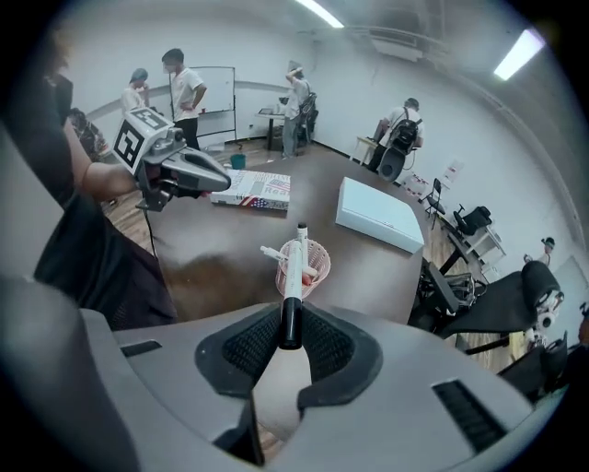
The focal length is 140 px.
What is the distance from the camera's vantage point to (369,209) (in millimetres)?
420

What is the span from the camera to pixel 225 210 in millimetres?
402

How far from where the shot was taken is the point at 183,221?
0.347 meters

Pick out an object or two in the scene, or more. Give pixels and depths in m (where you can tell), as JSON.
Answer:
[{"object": "holder", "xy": [305, 262]}, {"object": "marker", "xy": [292, 277], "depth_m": 0.132}]

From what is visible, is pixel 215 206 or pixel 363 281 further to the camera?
pixel 215 206

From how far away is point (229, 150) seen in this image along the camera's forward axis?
2578mm

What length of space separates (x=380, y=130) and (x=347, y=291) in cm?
308.0

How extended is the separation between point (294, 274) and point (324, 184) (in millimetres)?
554

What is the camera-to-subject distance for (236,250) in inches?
12.76

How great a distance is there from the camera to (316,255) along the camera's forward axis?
251 mm

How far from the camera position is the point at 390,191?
0.726m

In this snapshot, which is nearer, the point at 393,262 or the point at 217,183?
the point at 217,183

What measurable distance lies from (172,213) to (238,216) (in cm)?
22.5

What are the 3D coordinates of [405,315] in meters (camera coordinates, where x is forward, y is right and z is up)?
(0.271, 0.292, -0.212)

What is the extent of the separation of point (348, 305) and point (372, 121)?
3879mm

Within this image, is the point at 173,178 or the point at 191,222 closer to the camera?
the point at 173,178

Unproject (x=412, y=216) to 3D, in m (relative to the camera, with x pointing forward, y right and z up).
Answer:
(0.460, 0.488, 0.073)

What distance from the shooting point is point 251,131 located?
2.884 m
